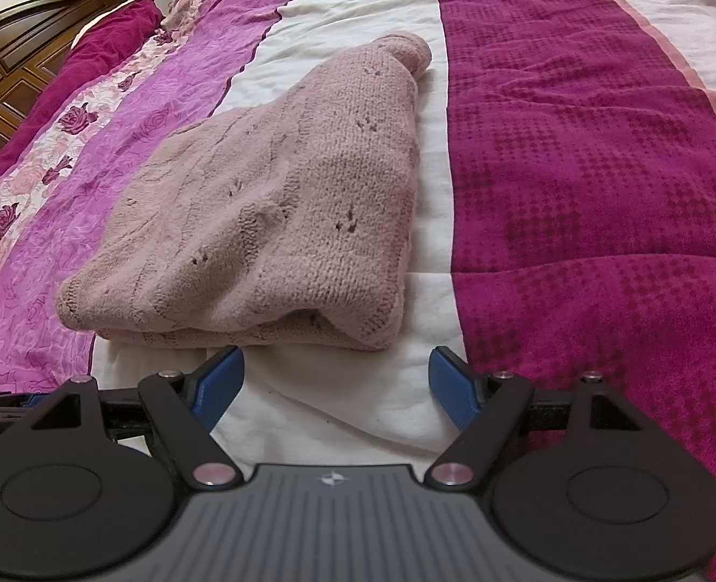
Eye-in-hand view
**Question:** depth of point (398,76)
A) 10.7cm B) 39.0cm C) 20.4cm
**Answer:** C

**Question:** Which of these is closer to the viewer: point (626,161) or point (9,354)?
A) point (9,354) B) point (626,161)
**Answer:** B

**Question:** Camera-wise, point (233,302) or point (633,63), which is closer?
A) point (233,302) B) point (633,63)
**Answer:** A

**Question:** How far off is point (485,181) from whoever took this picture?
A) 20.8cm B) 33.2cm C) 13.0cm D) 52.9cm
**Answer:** A

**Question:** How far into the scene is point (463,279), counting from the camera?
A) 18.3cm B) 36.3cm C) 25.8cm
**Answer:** A

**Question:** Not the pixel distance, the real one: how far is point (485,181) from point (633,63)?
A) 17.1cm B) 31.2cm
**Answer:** A

